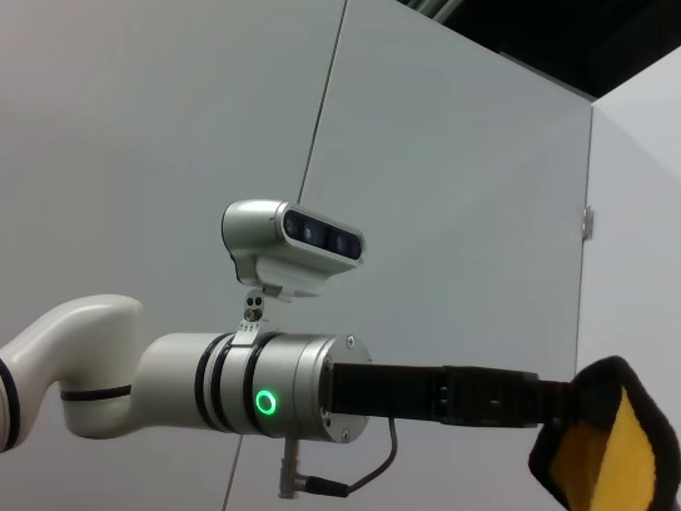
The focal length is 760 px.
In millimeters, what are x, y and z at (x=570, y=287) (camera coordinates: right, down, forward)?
(304, 42, 1001)

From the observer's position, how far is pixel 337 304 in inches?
32.86

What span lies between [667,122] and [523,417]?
67.2 cm

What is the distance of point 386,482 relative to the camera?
801 millimetres

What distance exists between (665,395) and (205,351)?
0.548m

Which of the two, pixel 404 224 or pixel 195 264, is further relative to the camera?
pixel 404 224

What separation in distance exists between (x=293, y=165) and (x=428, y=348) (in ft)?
0.856

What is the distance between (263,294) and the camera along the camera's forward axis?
507 mm

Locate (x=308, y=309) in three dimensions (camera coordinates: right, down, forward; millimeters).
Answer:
(-34, 59, 817)

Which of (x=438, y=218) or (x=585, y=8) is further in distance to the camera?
(x=585, y=8)

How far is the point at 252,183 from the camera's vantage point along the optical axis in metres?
0.830

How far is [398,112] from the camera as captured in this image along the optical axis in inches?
37.52

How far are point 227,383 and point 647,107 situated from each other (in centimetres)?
77.6

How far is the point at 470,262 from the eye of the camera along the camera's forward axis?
3.072ft

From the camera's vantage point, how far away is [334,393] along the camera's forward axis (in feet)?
1.508

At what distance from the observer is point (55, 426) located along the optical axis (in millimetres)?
671

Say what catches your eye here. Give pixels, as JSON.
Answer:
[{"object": "towel", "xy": [616, 466]}, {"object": "green ring light", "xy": [267, 402]}]

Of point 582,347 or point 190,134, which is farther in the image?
point 582,347
